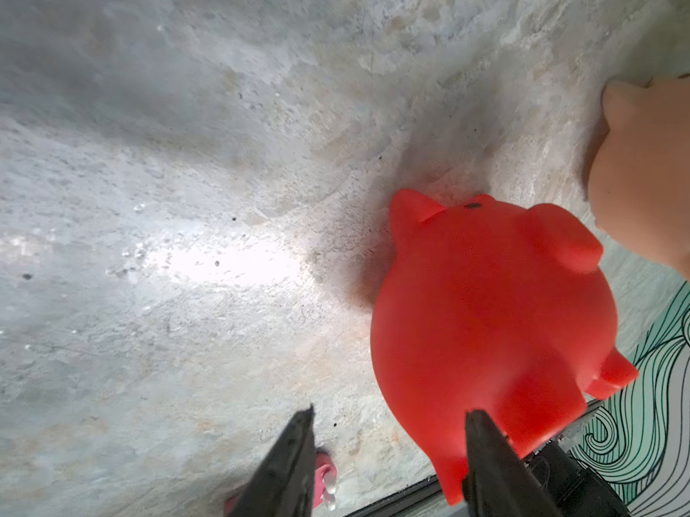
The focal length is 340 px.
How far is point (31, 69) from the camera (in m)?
0.09
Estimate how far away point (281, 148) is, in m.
0.13
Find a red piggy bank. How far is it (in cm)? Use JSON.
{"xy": [497, 318], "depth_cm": 12.3}
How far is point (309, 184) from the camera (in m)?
0.14
